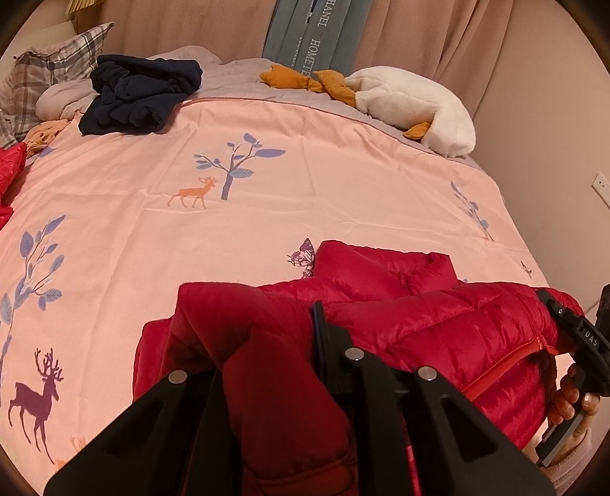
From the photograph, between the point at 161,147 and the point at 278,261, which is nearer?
the point at 278,261

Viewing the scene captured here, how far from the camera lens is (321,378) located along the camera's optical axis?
0.07 m

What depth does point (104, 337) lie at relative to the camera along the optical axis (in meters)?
0.15

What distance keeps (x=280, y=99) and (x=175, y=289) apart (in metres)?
0.48

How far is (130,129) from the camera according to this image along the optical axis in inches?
14.55

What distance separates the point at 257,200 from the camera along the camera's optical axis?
323 mm

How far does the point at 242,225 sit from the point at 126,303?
0.17 meters

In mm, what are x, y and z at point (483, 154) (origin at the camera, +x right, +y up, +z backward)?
(1080, 561, -1064)

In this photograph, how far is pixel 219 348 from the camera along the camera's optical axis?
0.278ft

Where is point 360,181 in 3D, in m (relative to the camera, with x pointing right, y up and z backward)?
(0.106, 0.127, -0.439)

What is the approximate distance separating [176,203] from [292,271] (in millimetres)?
178

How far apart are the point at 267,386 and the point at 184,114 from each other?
22.35 inches

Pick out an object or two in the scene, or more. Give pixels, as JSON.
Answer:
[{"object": "plaid pillow", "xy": [51, 71]}]

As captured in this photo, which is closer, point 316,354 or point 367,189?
point 316,354

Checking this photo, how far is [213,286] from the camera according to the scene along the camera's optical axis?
0.10 metres

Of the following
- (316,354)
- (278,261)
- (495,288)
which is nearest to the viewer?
(316,354)

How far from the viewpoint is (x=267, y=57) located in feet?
2.93

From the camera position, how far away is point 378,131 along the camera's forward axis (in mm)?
527
